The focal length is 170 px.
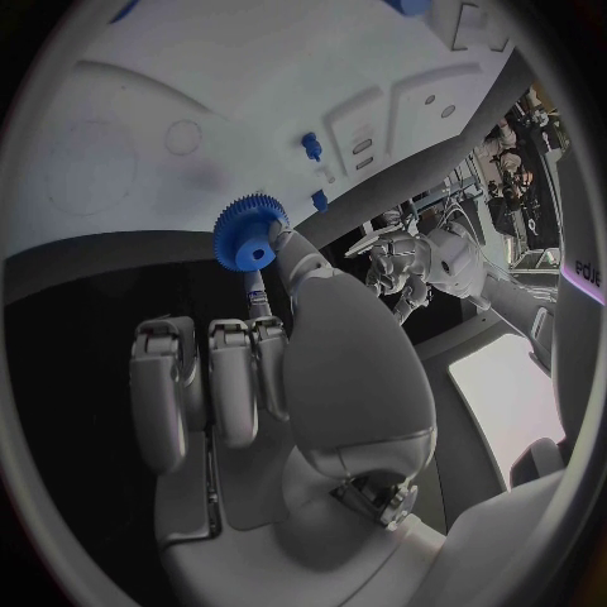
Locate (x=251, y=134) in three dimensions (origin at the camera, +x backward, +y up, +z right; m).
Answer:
(-0.096, 0.096, -0.034)

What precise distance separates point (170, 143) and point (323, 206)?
0.194 meters

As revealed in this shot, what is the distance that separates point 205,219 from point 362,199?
0.321m

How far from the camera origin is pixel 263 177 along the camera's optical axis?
0.147 meters

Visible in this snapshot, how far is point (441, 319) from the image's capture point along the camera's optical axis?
96.86 inches

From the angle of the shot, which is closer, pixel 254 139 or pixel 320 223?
pixel 254 139

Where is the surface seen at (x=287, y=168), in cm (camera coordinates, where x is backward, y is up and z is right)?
(-15.1, 10.8, -1.1)

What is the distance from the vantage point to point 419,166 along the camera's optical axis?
0.256 m

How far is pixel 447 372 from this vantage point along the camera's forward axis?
1.732m

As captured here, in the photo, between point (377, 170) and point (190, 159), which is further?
point (377, 170)

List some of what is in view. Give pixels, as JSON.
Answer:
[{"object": "gear", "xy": [247, 233]}]

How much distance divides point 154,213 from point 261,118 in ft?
0.335

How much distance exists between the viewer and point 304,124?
0.106m

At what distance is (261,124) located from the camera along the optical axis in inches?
3.59

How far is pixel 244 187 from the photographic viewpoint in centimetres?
14.6

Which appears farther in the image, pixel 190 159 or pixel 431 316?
pixel 431 316

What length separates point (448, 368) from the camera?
69.36 inches

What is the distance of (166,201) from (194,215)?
0.122ft
